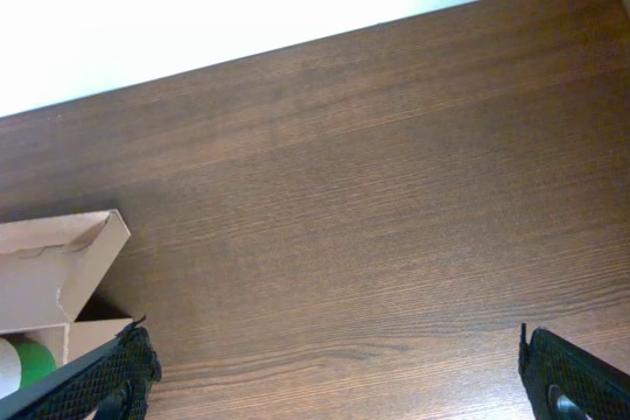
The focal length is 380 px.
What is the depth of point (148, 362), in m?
0.093
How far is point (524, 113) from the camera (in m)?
0.478
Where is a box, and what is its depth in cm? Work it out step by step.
Location: (42, 258)
Edges: (48, 219), (51, 353)
Size in the image = sqrt((51 - 48)^2 + (353 - 219)^2) = 134 px
True size: about 16.4 cm
Distance = focal length * true size / size in the image = 380 * 16.4 / 134 = 46.5 cm
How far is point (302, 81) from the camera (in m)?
0.516
